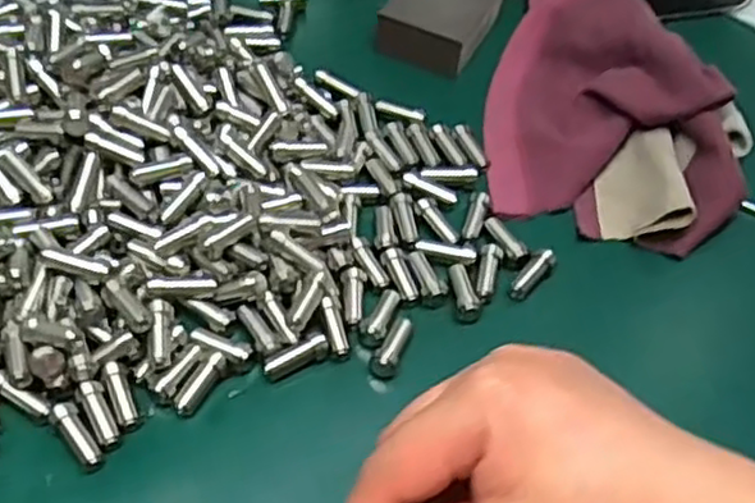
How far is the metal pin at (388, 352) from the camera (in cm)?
35.6
